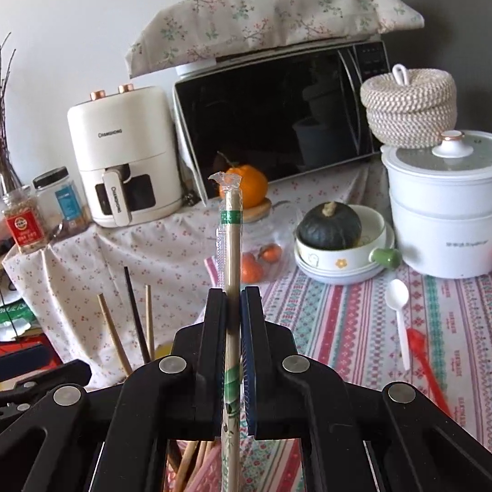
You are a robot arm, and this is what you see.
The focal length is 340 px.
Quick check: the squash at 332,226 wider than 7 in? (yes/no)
No
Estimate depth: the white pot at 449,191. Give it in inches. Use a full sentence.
Relative to the camera, the white pot at 449,191 sits at a depth of 15.0 in.
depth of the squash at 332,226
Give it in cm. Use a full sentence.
The squash at 332,226 appears at a camera distance of 51.2 cm.
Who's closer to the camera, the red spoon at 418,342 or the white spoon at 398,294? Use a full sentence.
Between the white spoon at 398,294 and the red spoon at 418,342, the nearer to the camera turns out to be the red spoon.
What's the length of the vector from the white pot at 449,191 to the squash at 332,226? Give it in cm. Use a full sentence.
The distance separating the white pot at 449,191 and the squash at 332,226 is roughly 19.2 cm.
